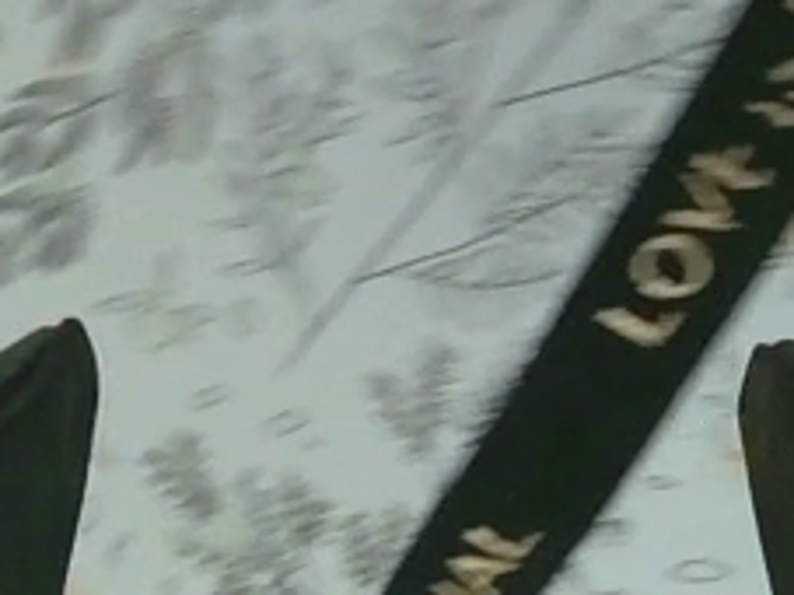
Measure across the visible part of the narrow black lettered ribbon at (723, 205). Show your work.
Real span ~ 2.2 cm
Endpoints: (653, 162), (775, 237)
Span in the image = sqrt((775 - 653)**2 + (237 - 162)**2) = 143 px
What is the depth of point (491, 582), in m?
0.245
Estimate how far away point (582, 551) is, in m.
0.239
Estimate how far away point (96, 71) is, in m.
0.236
